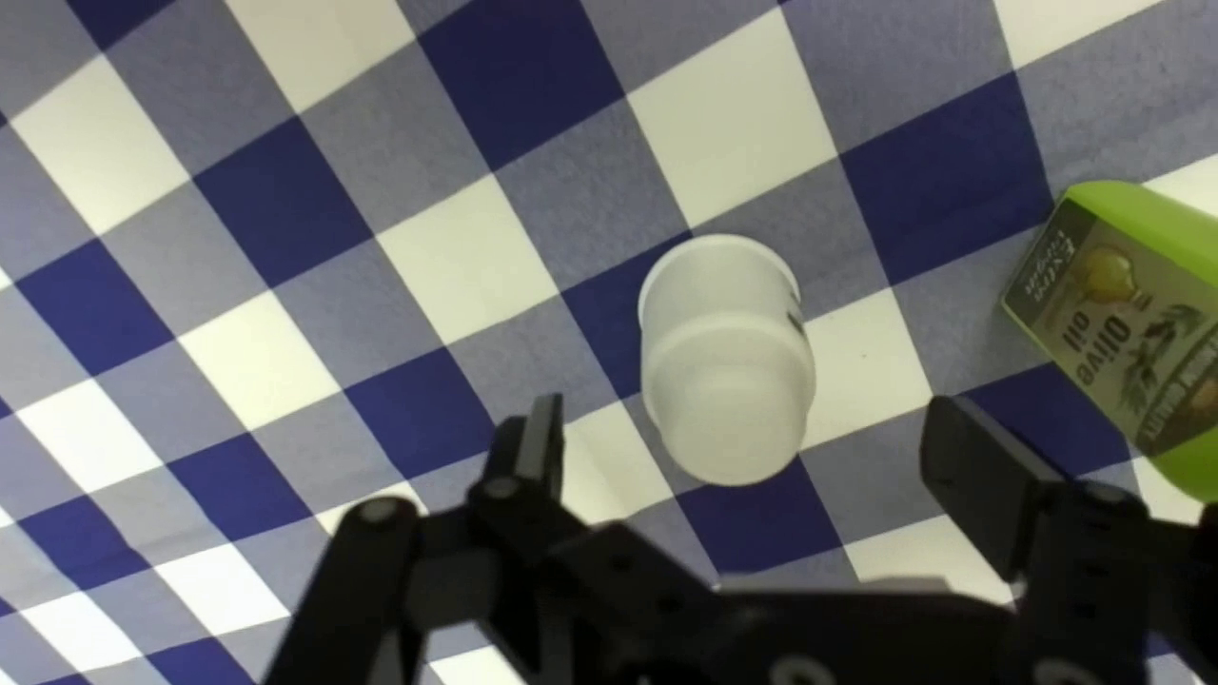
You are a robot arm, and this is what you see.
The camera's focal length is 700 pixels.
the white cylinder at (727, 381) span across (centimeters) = 4.0
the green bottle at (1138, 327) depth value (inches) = 5.3
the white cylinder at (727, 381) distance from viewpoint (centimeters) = 14.6
